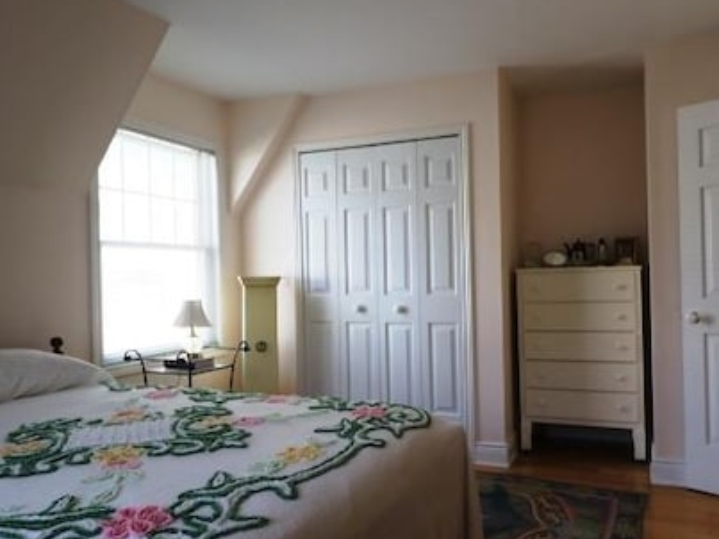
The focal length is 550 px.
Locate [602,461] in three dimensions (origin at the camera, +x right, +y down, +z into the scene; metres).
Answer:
(1.51, 1.19, 3.26)

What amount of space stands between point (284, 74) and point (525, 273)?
1.98 metres

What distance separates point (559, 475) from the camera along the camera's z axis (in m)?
3.06

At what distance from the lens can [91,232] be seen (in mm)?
3231

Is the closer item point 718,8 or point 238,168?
point 718,8

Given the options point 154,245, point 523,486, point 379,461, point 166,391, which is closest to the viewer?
point 379,461

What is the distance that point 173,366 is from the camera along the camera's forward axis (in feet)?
11.0

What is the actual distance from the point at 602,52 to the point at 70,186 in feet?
9.95

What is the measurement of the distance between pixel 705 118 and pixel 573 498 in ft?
6.79

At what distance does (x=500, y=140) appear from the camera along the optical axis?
11.0 ft

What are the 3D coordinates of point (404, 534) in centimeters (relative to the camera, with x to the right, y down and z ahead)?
(12, 70, 146)

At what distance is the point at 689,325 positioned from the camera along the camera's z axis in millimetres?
2730

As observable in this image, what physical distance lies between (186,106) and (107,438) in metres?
2.63

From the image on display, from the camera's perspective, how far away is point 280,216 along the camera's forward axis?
4.10 m

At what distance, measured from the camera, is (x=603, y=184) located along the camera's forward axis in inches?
145

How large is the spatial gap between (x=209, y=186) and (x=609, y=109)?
9.39 feet

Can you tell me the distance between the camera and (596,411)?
10.7 ft

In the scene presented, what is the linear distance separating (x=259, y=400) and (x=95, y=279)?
5.00 feet

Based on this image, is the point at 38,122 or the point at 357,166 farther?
the point at 357,166

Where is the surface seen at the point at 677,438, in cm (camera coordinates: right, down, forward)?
(180, 95, 290)

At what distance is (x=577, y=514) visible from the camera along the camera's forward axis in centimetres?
251

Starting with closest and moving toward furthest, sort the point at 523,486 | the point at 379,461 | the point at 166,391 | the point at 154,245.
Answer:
the point at 379,461, the point at 166,391, the point at 523,486, the point at 154,245
